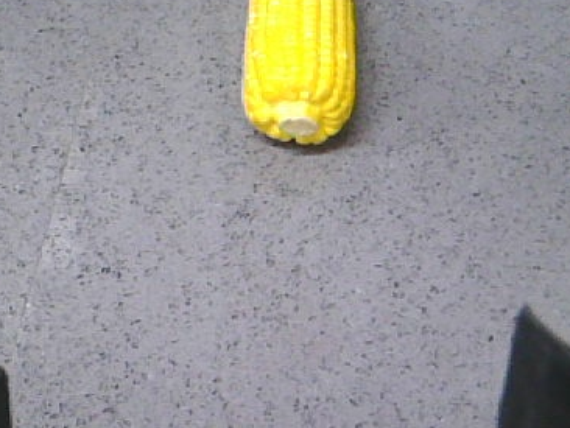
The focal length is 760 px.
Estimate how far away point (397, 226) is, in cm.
33.5
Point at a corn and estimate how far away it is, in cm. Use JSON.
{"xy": [298, 94], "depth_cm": 32.9}
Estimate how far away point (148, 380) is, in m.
0.296
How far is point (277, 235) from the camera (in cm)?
33.2
